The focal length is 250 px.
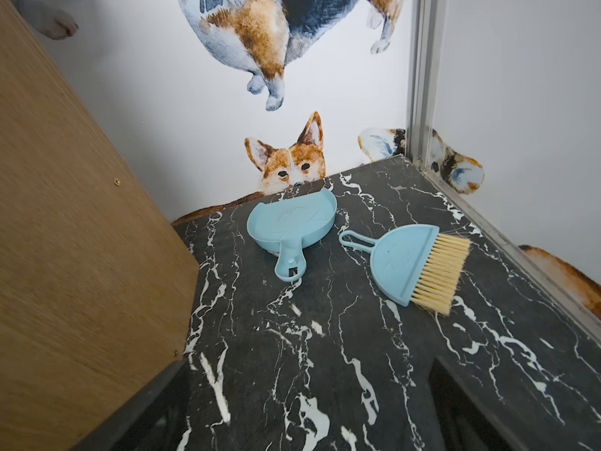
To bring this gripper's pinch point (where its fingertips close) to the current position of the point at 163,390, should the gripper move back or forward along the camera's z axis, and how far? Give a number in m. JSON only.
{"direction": "back", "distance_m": 0.023}

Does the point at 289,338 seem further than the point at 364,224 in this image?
No

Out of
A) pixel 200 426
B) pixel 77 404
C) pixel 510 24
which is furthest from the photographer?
pixel 510 24

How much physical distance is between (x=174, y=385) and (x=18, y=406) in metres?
0.147

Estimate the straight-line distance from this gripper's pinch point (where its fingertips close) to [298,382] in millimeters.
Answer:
187

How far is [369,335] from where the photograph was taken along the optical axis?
270mm

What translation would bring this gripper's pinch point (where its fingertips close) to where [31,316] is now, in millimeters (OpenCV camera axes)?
(-170, 1, 68)

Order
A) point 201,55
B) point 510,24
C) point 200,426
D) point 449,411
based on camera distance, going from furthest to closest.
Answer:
point 201,55, point 510,24, point 200,426, point 449,411

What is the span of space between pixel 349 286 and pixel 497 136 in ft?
0.939

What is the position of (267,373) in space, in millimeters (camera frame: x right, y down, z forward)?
(-34, 146, 267)

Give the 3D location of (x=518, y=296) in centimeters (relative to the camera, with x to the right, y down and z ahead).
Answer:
(23.6, 7.1, 26.1)

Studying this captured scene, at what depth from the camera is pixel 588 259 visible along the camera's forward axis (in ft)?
0.860

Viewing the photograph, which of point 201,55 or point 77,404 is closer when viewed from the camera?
point 77,404

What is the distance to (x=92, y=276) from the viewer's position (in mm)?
213

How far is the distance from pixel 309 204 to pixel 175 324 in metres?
0.258

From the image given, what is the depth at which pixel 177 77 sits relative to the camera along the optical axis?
401mm

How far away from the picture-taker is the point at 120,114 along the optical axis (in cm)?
41.8

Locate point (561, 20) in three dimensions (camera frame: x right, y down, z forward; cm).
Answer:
(26.0, -18.9, 24.0)

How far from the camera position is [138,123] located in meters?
0.429

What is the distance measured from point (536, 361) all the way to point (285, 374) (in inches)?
9.35

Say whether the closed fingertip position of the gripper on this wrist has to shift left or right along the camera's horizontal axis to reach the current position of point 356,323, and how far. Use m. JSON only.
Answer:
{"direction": "right", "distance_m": 0.059}

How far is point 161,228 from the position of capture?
1.069 ft

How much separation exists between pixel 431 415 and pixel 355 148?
0.417 m

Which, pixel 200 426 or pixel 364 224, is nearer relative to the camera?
pixel 200 426

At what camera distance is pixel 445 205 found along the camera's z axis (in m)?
0.377

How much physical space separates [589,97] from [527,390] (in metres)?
0.262

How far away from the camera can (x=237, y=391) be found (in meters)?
0.262
